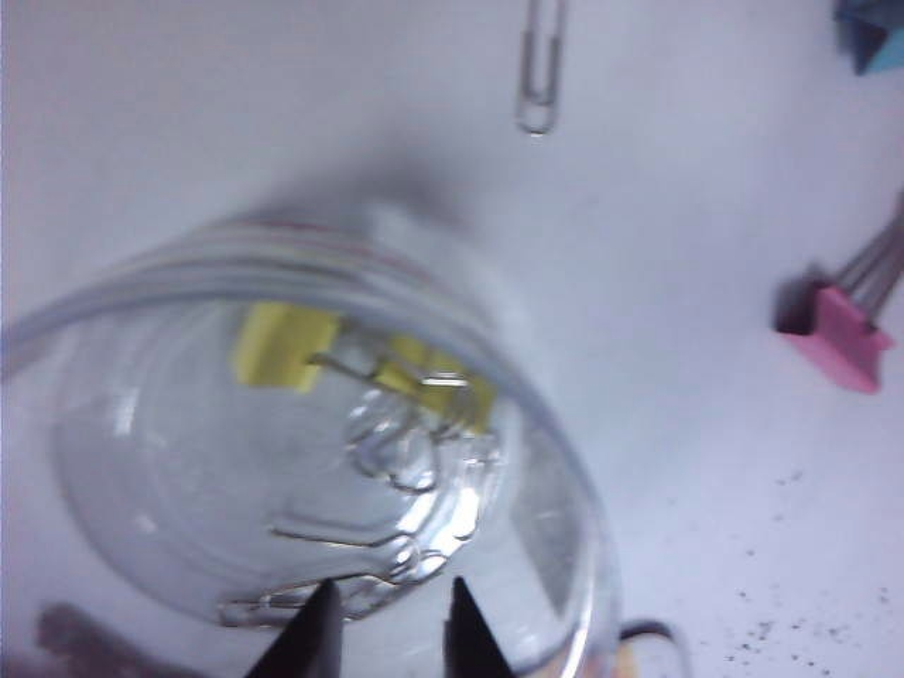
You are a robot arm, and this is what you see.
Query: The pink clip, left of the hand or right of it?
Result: right
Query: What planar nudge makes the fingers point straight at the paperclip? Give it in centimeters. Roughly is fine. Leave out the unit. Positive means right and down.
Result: 2, -6
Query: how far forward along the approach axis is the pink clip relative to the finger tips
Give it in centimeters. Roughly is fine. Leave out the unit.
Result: 7
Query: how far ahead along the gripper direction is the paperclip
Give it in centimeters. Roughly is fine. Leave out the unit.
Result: 8
